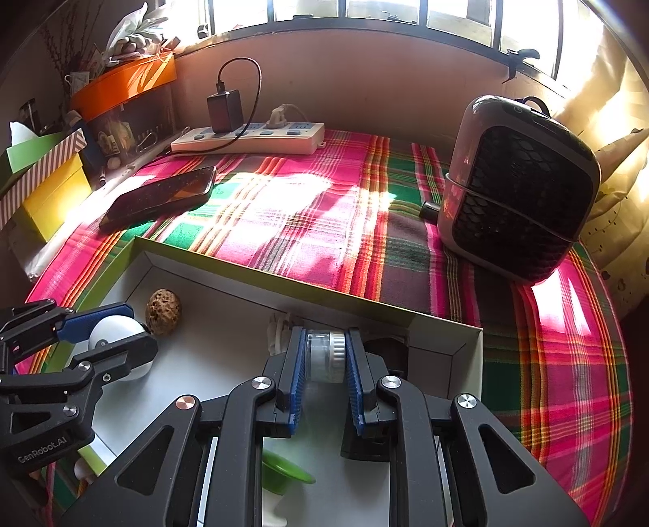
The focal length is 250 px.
Along the camera's viewing axis, the spot at (x=507, y=269) is 15.5 centimeters out.
Along the camera's viewing axis, the spot at (x=131, y=245) is 15.1 centimeters out.
Along the camera's viewing axis, the spot at (x=457, y=342) is 11.8 centimeters out.
Along the camera's viewing axis, the spot at (x=323, y=86) is 36.2 centimeters out.
Along the camera's viewing axis, the spot at (x=262, y=163) is 29.0 centimeters out.
Along the camera's viewing axis, the spot at (x=294, y=260) is 18.3 centimeters out.
The estimated depth of the spot at (x=295, y=314) from the camera is 14.6 centimeters.
